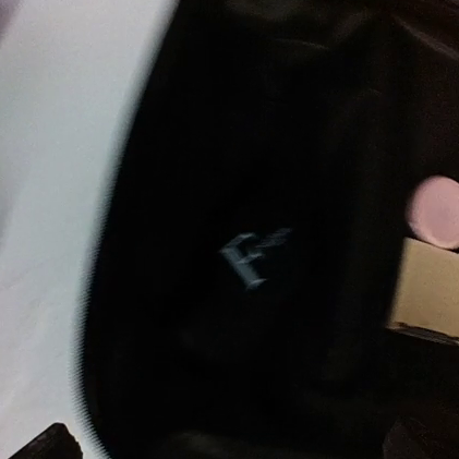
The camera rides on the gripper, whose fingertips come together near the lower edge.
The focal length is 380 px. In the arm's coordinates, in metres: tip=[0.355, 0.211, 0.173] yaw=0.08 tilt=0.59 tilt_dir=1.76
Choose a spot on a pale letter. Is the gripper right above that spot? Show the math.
Pale letter: at (243, 266)
Going straight down, the gripper lands at: (250, 365)
Gap right in the image ≈ -0.004 m
Gap up in the image ≈ 0.068 m
Image right, in the arm's axes = (cos(yaw), sin(yaw)) = (cos(0.08), sin(0.08)) = (0.997, 0.080)
Image up, in the arm's axes = (-sin(yaw), cos(yaw)) = (-0.080, 0.997)
Move = gap right × image right + gap up × image up = -0.004 × (0.997, 0.080) + 0.068 × (-0.080, 0.997) = (-0.009, 0.067) m
Target = tip + move = (0.355, 0.211) + (-0.009, 0.067) = (0.346, 0.278) m
Length of the move = √((-0.009)² + 0.067²) = 0.068 m
Lined up (within 0.02 m)? 0.068 ≥ 0.02, so no
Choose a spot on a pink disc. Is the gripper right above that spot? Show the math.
Pink disc: at (439, 212)
Going straight down, the gripper lands at: (250, 365)
Gap right in the image ≈ 0.144 m
Gap up in the image ≈ 0.106 m
Image right, in the arm's axes = (cos(yaw), sin(yaw)) = (cos(0.08), sin(0.08)) = (0.997, 0.080)
Image up, in the arm's axes = (-sin(yaw), cos(yaw)) = (-0.080, 0.997)
Move = gap right × image right + gap up × image up = 0.144 × (0.997, 0.080) + 0.106 × (-0.080, 0.997) = (0.135, 0.117) m
Target = tip + move = (0.355, 0.211) + (0.135, 0.117) = (0.490, 0.328) m
Length of the move = √(0.135² + 0.117²) = 0.179 m
Lined up (within 0.02 m)? 0.179 ≥ 0.02, so no
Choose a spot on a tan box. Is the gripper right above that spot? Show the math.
Tan box: at (434, 290)
Going straight down, the gripper lands at: (250, 365)
Gap right in the image ≈ 0.136 m
Gap up in the image ≈ 0.047 m
Image right, in the arm's axes = (cos(yaw), sin(yaw)) = (cos(0.08), sin(0.08)) = (0.997, 0.080)
Image up, in the arm's axes = (-sin(yaw), cos(yaw)) = (-0.080, 0.997)
Move = gap right × image right + gap up × image up = 0.136 × (0.997, 0.080) + 0.047 × (-0.080, 0.997) = (0.132, 0.058) m
Target = tip + move = (0.355, 0.211) + (0.132, 0.058) = (0.487, 0.269) m
Length of the move = √(0.132² + 0.058²) = 0.144 m
Lined up (within 0.02 m)? 0.144 ≥ 0.02, so no
